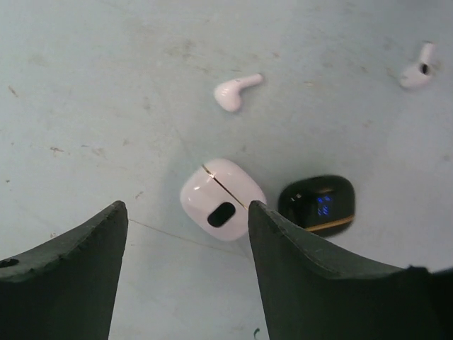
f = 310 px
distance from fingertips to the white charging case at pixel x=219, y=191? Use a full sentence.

Measured from the fingertips, the white charging case is 4.4 centimetres away.

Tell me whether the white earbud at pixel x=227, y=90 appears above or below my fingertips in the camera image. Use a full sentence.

In the camera image, the white earbud at pixel x=227, y=90 is above the fingertips.

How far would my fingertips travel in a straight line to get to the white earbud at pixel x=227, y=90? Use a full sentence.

Distance from the claw tips to the white earbud at pixel x=227, y=90 is estimated at 7.4 centimetres.

